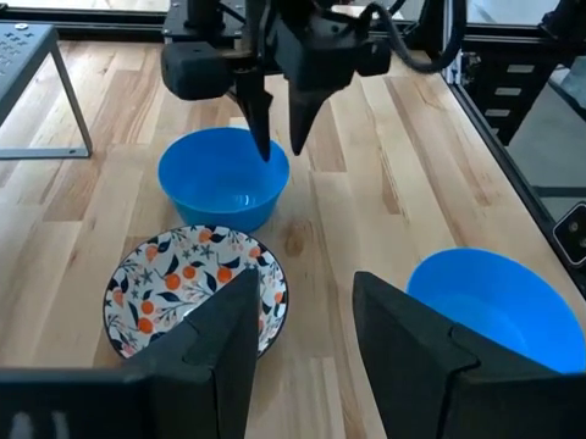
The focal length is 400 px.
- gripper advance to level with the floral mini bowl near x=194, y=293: 0.176 m
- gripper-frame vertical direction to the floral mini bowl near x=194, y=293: Down
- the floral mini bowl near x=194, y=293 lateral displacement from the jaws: Left: 0.075 m
